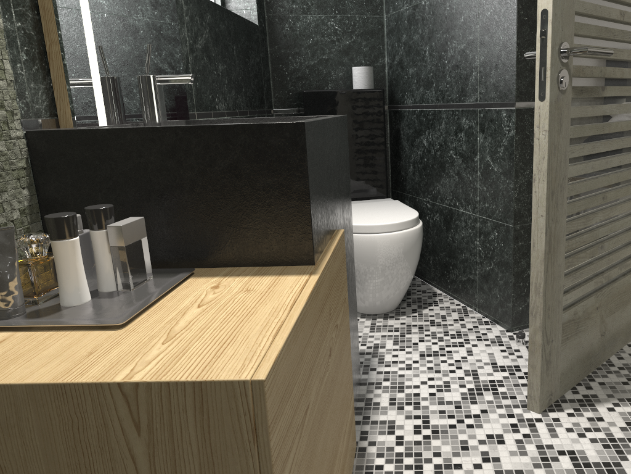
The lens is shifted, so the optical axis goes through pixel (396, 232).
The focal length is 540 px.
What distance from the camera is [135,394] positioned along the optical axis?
733mm

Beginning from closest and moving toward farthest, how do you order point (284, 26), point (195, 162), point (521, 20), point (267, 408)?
point (267, 408), point (195, 162), point (521, 20), point (284, 26)

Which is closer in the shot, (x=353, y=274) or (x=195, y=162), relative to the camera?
(x=195, y=162)

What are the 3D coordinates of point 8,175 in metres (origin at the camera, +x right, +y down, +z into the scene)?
(-0.81, -0.12, 1.13)

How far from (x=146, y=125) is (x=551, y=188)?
1246 millimetres

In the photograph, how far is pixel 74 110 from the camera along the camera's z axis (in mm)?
1283

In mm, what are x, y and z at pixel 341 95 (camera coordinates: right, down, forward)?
(-322, -810, 3190)

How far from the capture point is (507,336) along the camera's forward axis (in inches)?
101

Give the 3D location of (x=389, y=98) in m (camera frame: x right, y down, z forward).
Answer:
(-0.05, -0.87, 3.49)

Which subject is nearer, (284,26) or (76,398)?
(76,398)

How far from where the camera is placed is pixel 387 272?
264cm

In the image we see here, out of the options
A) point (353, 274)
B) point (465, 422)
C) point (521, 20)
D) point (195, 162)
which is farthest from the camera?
point (521, 20)

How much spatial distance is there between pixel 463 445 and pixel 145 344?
3.96 ft

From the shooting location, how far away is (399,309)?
2928mm

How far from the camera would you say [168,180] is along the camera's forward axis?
3.93ft

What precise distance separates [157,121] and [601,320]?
1.78 meters

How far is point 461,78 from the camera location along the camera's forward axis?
2.69m

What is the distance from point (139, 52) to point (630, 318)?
7.18ft

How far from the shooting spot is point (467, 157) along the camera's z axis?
274 cm

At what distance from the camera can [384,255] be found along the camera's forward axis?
258 cm

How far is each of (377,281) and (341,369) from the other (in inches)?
47.5

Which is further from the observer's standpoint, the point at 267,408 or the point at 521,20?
the point at 521,20

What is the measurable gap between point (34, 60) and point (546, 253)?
1.50m
